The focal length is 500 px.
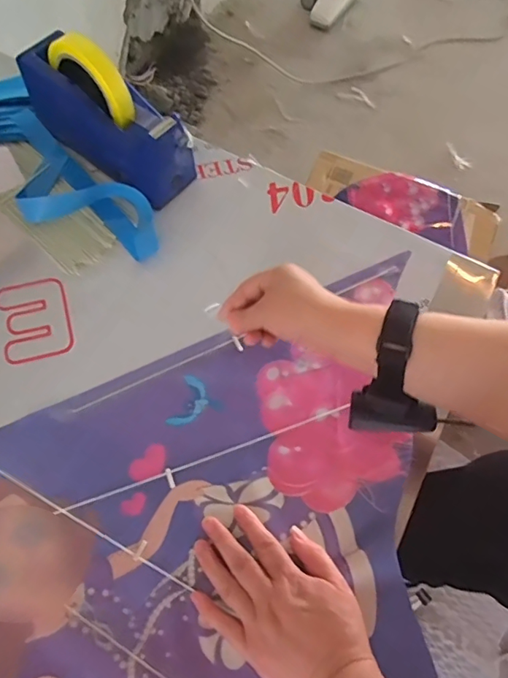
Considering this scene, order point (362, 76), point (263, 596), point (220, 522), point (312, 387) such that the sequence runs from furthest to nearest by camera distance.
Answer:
point (362, 76)
point (312, 387)
point (220, 522)
point (263, 596)

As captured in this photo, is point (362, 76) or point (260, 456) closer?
point (260, 456)

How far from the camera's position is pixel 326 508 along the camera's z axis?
0.45 meters

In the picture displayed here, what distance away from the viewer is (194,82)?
126.9 centimetres

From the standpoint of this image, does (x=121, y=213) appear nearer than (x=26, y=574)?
No

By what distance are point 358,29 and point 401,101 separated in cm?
27.5

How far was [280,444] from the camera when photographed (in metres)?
0.48

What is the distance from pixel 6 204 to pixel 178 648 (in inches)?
19.21

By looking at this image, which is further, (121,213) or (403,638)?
(121,213)

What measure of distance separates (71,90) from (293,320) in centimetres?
35.5

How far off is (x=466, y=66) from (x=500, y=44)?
0.14 meters

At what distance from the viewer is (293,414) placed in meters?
0.49

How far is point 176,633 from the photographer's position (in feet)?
1.33

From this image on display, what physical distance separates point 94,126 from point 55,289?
18.1 cm

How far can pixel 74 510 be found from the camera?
444 mm

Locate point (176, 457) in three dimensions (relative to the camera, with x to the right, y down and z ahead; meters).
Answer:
(-0.072, 0.111, 0.468)

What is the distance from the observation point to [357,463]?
47.1cm

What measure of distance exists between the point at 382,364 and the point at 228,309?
16.3 centimetres

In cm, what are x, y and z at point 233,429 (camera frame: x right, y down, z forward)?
(-1.9, 8.7, 48.2)

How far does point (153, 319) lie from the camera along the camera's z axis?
0.53 m

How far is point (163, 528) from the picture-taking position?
0.44 metres

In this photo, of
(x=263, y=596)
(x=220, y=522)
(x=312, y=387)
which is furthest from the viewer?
(x=312, y=387)

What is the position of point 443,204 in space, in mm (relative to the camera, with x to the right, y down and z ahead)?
(375, -266, 990)
